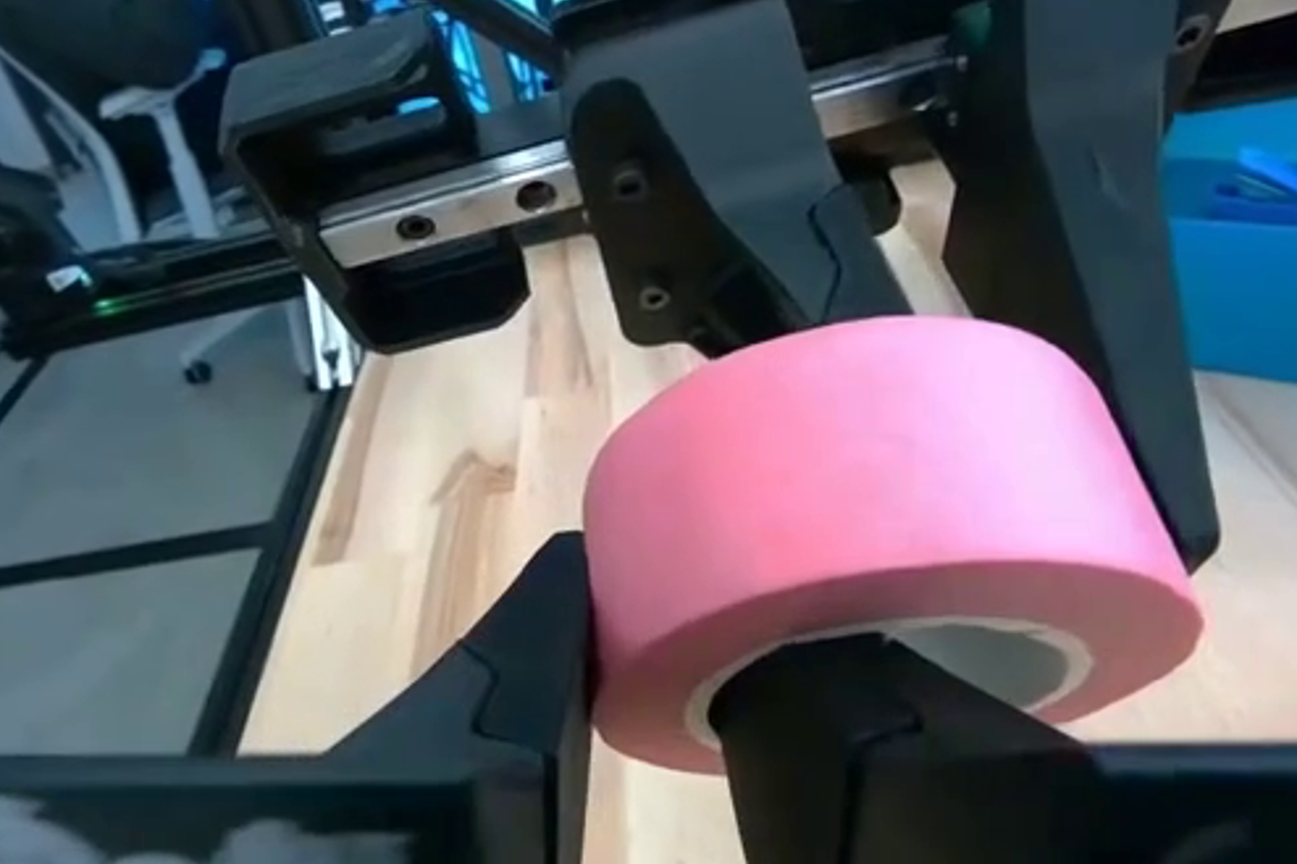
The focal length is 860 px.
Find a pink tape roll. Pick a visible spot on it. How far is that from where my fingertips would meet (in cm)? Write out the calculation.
Where the fingertips would meet: pixel (665, 579), depth ≈ 10.9 cm
Pink tape roll: pixel (875, 481), depth ≈ 6.9 cm
Forward = object depth - fingertip depth = 6.9 - 10.9 = -4.0 cm
Right of the fingertips ≈ 1.3 cm
Down from the fingertips ≈ -1.5 cm
Total distance = sqrt(forward^2 + right^2 + down^2) = sqrt((-4.0)^2 + 1.3^2 + (-1.5)^2) = 4.5 cm
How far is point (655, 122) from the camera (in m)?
0.11
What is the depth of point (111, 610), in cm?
173.3
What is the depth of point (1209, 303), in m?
0.31
